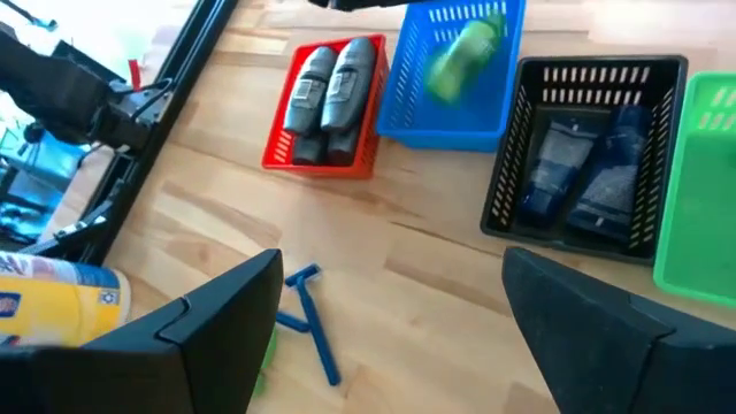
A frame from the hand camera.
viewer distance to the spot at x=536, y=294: 3.5 inches
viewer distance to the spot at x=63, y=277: 16.7 inches
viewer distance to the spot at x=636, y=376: 2.5 inches
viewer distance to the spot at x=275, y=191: 17.6 inches
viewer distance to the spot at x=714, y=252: 10.3 inches
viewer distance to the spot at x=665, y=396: 2.3 inches
